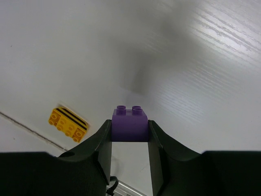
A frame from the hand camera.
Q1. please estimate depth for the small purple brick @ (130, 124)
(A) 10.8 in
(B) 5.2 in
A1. B

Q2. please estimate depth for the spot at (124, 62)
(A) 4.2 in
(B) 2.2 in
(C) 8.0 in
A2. C

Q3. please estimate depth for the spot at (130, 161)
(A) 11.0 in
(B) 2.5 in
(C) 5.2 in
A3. A

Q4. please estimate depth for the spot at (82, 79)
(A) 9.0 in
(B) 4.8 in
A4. A

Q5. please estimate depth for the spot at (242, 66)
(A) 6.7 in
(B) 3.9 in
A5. A

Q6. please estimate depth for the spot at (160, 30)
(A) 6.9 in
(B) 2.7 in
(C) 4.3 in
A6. A

